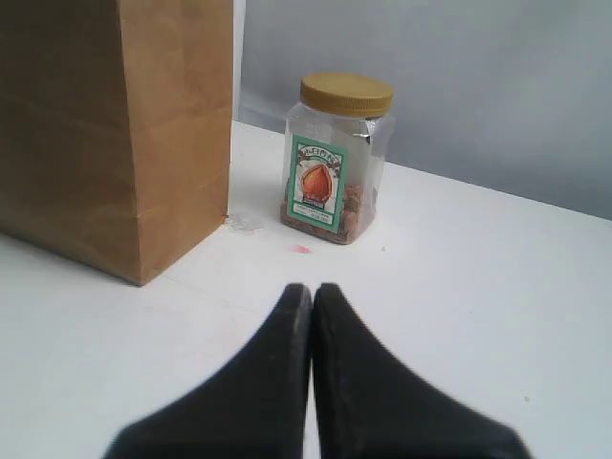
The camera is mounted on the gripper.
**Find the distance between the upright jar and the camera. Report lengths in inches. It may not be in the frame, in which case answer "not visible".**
18.1 inches

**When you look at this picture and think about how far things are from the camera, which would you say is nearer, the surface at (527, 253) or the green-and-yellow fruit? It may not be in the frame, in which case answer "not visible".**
not visible

